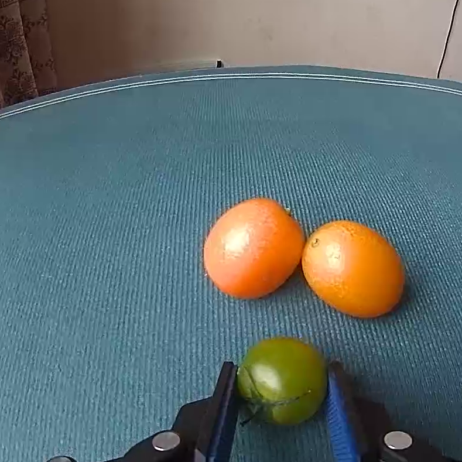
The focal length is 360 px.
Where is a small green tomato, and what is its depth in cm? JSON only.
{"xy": [281, 379], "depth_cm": 10.6}
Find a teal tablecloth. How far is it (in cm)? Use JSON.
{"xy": [50, 280], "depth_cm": 15.0}
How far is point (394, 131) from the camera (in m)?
0.266
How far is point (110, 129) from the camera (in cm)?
24.2
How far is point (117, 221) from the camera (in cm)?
17.7
